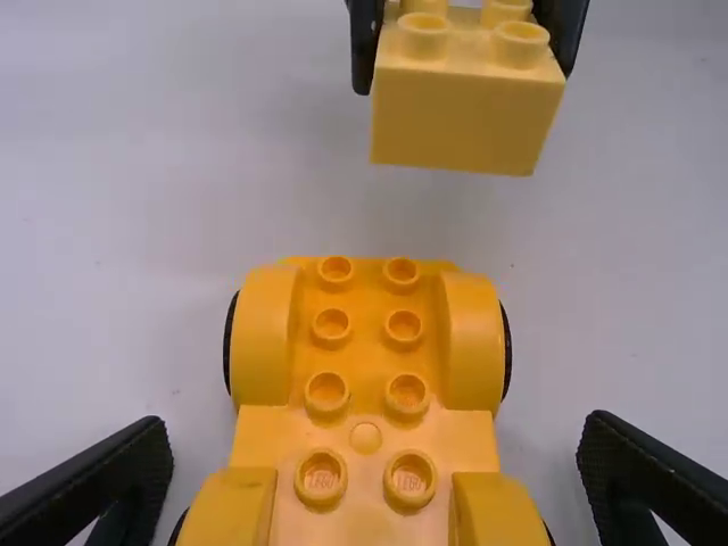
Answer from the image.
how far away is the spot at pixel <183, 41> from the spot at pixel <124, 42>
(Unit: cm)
3.2 cm

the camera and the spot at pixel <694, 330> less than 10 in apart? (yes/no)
Yes

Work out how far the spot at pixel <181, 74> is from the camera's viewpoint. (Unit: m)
0.223 m

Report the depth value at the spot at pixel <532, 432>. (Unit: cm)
11.1 cm

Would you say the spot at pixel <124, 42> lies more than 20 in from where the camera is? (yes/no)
No

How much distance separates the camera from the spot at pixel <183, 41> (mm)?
248 mm

